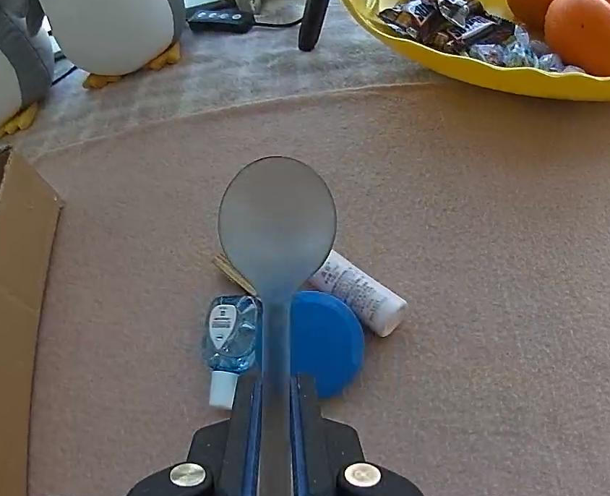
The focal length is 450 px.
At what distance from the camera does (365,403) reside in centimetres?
19.4

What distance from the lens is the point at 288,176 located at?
0.462ft

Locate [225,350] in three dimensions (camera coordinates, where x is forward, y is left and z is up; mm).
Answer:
(202, 37, -48)

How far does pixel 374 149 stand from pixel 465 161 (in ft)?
0.19

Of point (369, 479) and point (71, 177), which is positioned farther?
point (71, 177)

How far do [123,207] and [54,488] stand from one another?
0.609 feet

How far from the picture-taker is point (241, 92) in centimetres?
32.7

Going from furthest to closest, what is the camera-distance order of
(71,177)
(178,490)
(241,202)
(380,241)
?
1. (71,177)
2. (380,241)
3. (241,202)
4. (178,490)

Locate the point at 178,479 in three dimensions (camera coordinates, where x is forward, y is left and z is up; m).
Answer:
(0.071, 0.023, -0.042)

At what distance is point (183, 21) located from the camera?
365mm

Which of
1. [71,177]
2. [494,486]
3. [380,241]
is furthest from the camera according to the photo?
[71,177]

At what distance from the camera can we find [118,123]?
34.2 cm

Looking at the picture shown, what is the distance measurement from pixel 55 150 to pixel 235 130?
0.17m

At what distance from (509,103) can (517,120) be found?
19mm

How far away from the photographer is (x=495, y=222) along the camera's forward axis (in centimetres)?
23.0

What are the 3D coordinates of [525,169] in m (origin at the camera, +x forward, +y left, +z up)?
(0.244, -0.134, 0.048)

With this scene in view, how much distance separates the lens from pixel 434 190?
0.810ft

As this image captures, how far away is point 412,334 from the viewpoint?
0.21m

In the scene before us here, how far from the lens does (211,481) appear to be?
72mm

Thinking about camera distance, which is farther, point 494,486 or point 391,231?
point 391,231

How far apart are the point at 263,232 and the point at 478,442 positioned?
13.3cm

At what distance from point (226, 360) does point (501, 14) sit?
354mm

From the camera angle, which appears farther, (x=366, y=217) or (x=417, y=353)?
(x=366, y=217)
